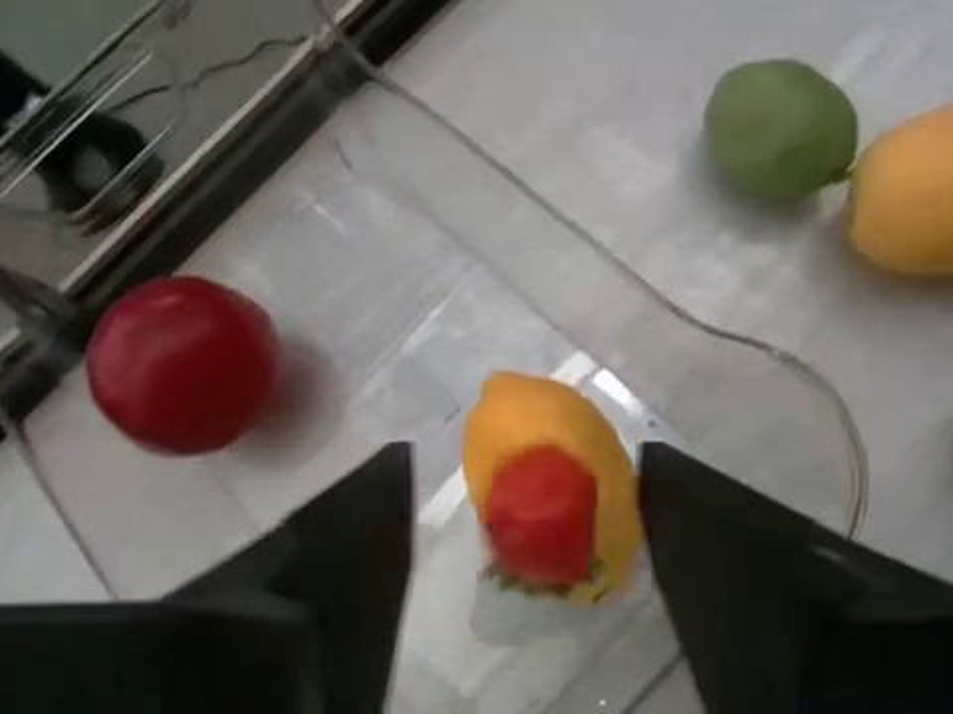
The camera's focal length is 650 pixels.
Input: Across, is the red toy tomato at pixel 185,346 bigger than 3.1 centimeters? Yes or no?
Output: yes
